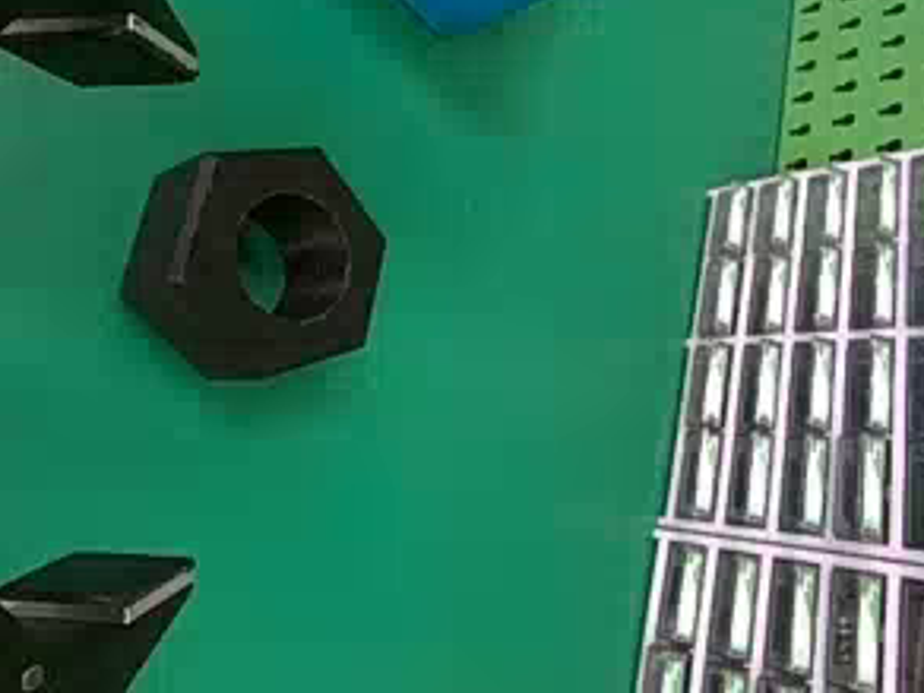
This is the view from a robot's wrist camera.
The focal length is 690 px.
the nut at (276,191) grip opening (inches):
3.8
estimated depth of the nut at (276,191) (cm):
26.4
